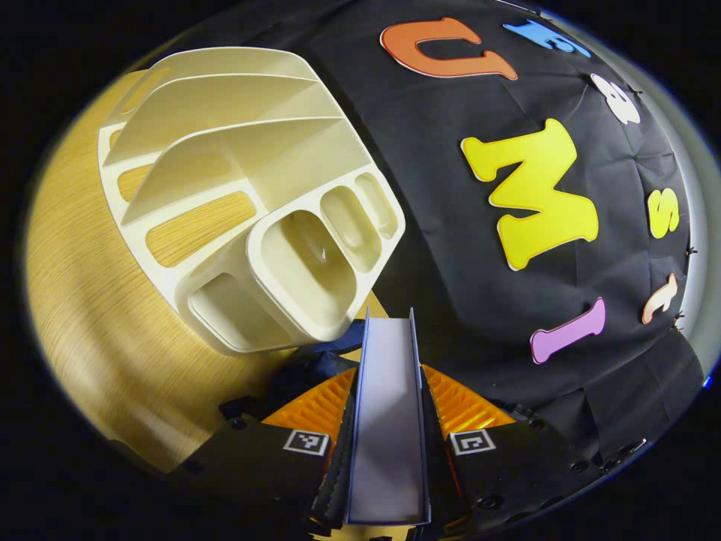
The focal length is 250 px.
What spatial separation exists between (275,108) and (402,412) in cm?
37.9

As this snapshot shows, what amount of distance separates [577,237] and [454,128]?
418mm

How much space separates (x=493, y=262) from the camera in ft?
1.55

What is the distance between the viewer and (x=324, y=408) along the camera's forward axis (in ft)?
0.30

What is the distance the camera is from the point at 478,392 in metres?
0.52

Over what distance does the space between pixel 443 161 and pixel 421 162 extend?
45mm

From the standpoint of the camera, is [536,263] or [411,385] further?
[536,263]

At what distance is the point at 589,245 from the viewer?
388 millimetres

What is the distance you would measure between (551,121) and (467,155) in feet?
0.83

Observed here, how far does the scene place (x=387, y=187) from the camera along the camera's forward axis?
274 mm

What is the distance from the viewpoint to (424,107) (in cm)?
35.7

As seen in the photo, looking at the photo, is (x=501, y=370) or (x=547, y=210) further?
(x=501, y=370)

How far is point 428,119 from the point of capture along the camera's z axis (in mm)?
370

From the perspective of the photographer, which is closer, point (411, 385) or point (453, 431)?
point (453, 431)

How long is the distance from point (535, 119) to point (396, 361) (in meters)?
0.59

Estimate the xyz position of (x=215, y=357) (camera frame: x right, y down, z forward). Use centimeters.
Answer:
(-15.6, 10.0, 19.9)

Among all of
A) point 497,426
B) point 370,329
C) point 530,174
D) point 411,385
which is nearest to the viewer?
point 497,426

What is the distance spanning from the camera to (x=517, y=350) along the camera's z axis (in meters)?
0.52

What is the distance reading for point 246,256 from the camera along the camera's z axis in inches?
4.66

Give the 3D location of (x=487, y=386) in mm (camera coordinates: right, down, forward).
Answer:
(344, 375, 522)

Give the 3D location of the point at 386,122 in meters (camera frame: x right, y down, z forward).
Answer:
(0.039, -0.336, 0.385)

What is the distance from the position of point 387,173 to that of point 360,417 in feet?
1.49

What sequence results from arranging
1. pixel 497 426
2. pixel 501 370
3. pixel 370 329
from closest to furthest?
1. pixel 497 426
2. pixel 370 329
3. pixel 501 370
